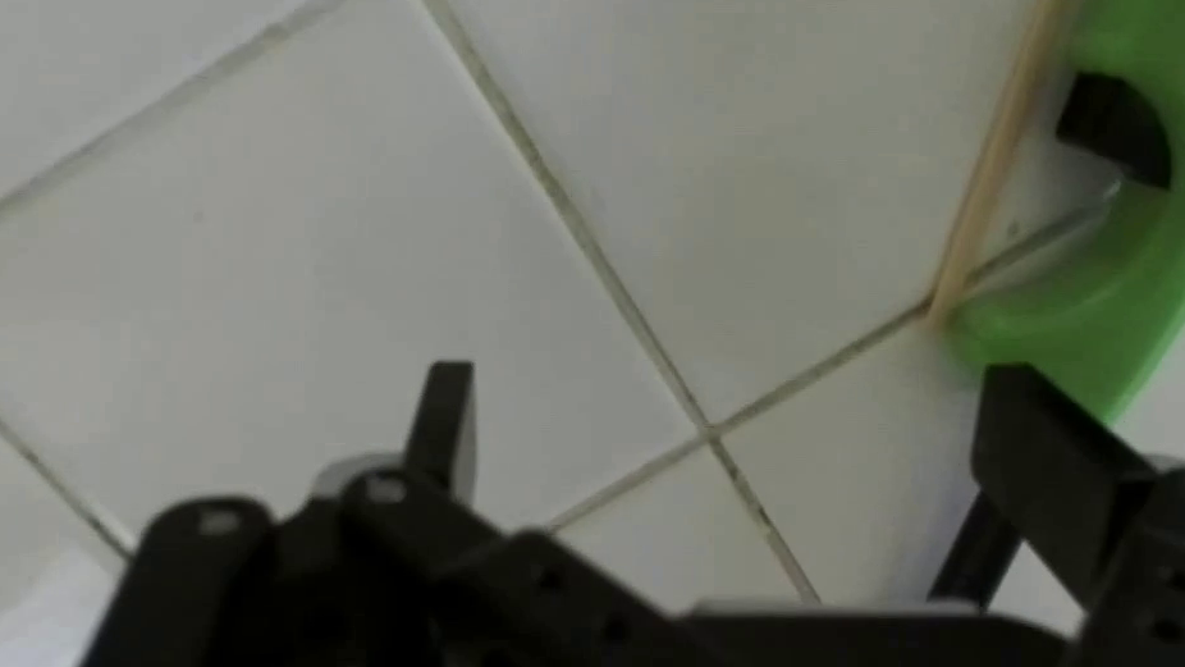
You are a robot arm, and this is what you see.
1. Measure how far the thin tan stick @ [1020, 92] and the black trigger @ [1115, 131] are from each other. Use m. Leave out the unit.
0.018
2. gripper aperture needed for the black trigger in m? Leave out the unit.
0.012
